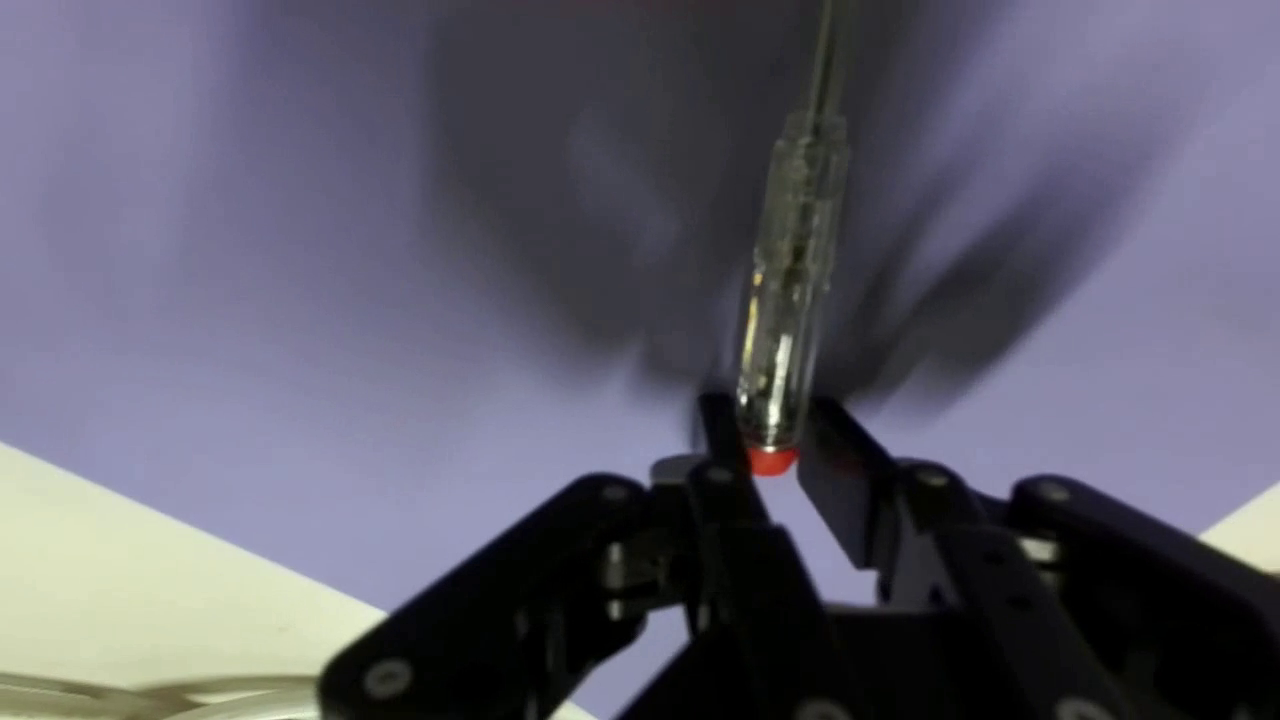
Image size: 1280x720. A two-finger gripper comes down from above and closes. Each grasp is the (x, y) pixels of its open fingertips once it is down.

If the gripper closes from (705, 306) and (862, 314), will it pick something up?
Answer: Yes

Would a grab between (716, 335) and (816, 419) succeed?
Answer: No

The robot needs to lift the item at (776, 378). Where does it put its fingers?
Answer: [[697, 285], [876, 294]]

